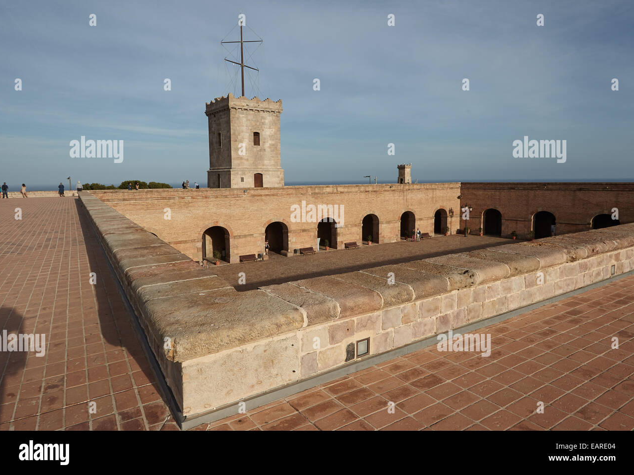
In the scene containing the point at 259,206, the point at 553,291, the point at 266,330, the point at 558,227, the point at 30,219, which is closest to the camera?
the point at 266,330

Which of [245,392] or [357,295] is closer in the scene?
[245,392]

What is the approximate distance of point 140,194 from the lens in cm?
1707

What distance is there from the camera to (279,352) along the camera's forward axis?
263 cm

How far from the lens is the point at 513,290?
4.24m

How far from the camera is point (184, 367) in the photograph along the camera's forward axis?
7.44 ft

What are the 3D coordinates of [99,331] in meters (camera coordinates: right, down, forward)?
(-2.12, 0.92, 3.75)

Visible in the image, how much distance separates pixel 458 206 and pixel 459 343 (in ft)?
91.3

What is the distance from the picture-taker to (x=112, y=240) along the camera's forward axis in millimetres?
5569

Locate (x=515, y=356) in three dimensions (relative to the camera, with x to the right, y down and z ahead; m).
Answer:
(1.72, 1.04, 3.33)

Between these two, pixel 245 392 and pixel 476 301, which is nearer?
pixel 245 392

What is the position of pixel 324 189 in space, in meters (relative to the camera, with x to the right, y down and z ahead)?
(0.47, -2.83, 22.66)

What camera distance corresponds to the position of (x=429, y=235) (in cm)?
2782

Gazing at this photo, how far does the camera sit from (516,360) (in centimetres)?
326

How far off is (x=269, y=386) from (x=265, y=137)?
26.0 metres

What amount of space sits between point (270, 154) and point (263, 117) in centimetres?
262

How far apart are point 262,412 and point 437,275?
1972 millimetres

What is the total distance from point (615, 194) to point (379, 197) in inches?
523

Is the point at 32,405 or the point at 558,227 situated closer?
the point at 32,405

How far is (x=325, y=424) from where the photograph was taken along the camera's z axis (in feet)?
8.00

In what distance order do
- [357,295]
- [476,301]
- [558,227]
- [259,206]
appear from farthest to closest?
1. [558,227]
2. [259,206]
3. [476,301]
4. [357,295]

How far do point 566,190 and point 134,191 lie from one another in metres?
24.6
